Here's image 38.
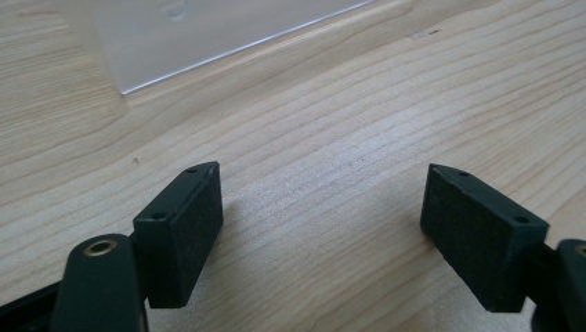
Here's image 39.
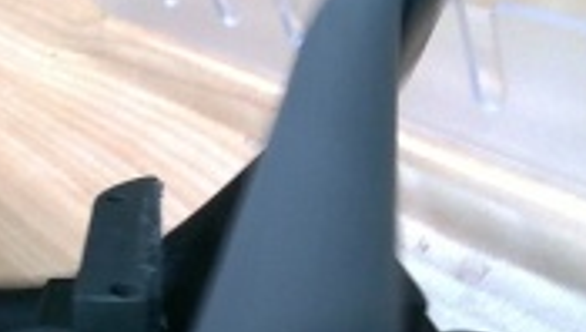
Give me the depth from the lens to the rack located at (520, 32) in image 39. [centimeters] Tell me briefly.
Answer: Roughly 21.1 centimeters from the viewpoint.
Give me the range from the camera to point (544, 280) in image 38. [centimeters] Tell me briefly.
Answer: Somewhere near 6.9 centimeters.
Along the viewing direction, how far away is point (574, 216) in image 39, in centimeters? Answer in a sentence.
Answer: That's 24.1 centimeters.
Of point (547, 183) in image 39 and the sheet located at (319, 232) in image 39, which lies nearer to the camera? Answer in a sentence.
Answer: The sheet located at (319, 232) in image 39 is closest.
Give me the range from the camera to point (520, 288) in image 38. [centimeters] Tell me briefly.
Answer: Roughly 7.6 centimeters from the viewpoint.
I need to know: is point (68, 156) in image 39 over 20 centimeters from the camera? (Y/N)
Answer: Y
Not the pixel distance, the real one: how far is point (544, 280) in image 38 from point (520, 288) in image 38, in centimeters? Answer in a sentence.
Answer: That's roughly 0.8 centimeters.
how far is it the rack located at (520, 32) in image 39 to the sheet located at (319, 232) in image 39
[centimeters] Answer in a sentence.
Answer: My estimate is 14.6 centimeters.
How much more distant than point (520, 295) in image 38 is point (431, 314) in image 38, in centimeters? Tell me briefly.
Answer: Just about 5.1 centimeters.
